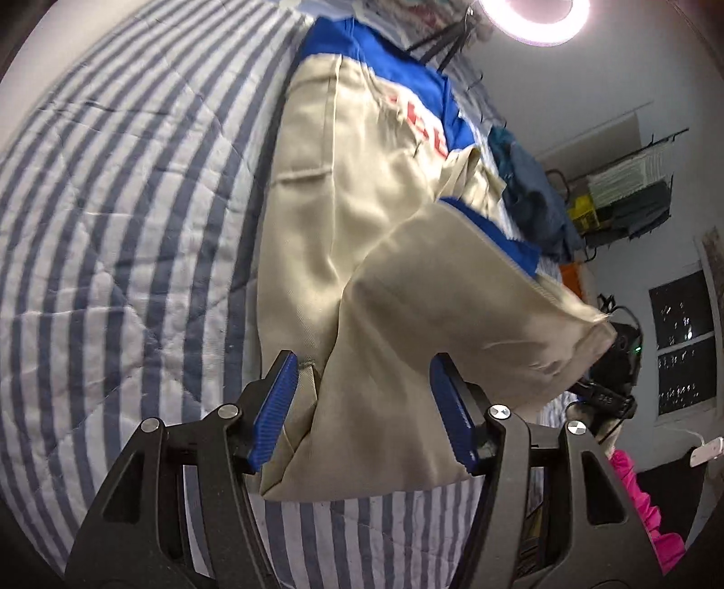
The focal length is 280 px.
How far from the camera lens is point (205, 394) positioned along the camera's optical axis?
4.51 inches

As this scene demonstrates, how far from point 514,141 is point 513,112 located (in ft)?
5.155

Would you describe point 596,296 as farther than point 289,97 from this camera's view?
Yes

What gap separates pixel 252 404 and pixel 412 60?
20.77 inches

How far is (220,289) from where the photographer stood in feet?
0.438

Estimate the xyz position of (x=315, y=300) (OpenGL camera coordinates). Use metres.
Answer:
(-0.022, -0.005, -0.134)

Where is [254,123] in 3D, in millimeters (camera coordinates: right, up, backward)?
(-79, 123, -170)

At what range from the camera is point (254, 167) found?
162 mm

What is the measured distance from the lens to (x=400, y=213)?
0.197 metres

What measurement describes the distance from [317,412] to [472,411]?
7.3 cm

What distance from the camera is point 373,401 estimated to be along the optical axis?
12.3 centimetres

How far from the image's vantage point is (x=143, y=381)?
9.7 cm

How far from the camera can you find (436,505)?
0.593 feet

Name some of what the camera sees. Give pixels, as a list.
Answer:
- blue-and-white striped quilted bed (113,218)

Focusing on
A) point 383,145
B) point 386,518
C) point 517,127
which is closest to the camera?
point 386,518

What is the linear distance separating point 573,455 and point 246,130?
24.0cm

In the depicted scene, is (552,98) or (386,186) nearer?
(386,186)

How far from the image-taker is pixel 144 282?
10.7cm
